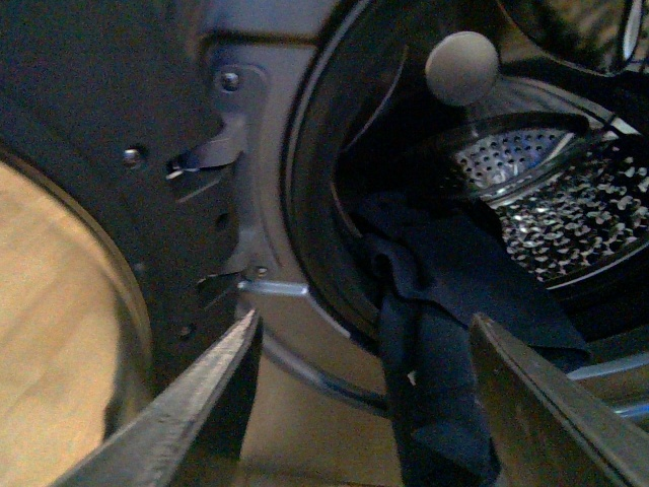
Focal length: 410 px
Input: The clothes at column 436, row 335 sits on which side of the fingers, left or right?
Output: right
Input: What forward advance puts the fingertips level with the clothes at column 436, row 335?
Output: 19.0cm
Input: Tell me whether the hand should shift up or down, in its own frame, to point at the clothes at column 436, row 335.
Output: down
